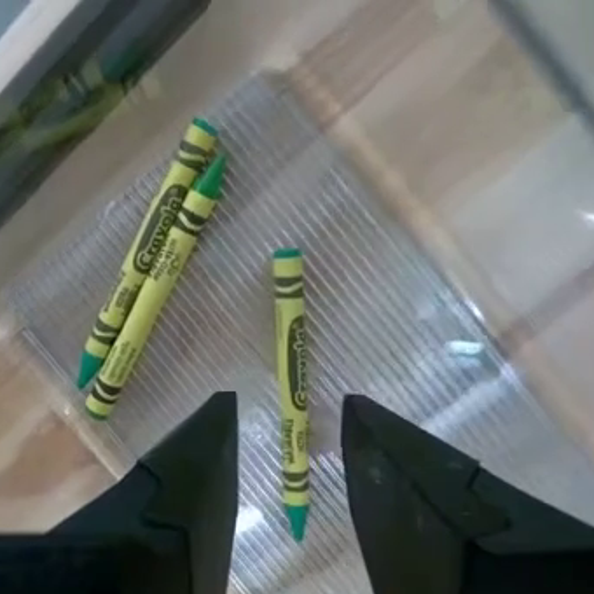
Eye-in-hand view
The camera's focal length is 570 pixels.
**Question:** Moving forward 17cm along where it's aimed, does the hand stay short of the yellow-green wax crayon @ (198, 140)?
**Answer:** No

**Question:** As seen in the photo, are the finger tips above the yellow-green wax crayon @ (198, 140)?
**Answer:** No

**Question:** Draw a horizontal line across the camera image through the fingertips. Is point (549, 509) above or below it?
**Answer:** Below

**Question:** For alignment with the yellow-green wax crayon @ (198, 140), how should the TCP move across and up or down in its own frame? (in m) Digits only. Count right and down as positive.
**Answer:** (-0.023, -0.048)

